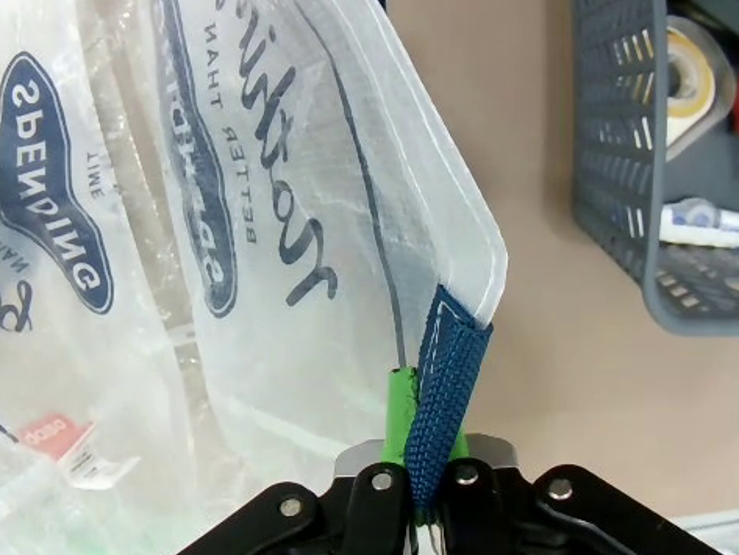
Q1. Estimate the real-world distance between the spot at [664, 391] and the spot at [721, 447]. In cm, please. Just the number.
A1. 7.4

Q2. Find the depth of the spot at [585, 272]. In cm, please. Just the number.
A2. 31.8

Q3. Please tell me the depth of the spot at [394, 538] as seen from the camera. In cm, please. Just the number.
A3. 8.9

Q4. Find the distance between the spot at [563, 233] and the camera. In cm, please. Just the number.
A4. 31.4

